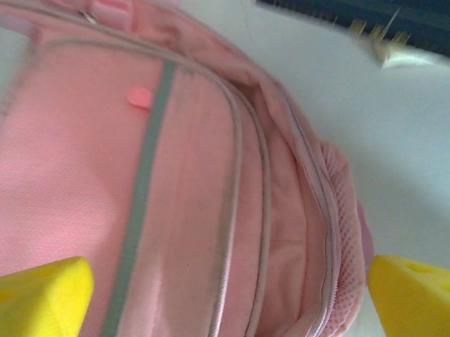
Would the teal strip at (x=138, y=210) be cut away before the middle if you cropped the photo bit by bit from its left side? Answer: yes
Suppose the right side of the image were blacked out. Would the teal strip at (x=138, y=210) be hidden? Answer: no
